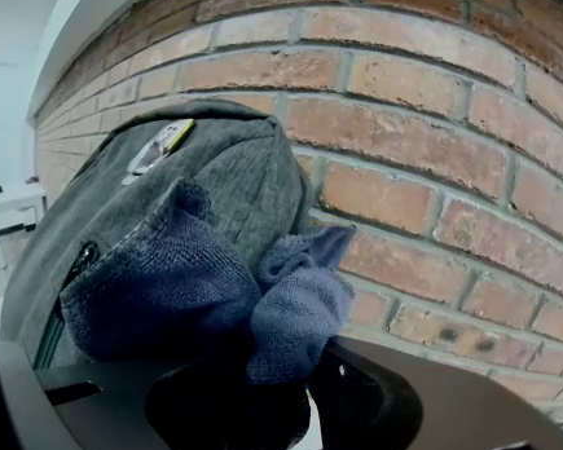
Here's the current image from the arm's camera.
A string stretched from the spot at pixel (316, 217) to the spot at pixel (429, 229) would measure 110 mm.
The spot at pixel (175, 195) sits 84 mm from the camera.
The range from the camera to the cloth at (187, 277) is 80 mm.
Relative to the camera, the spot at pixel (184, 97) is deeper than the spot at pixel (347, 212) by 56 mm.
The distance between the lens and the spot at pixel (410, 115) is 147 mm.
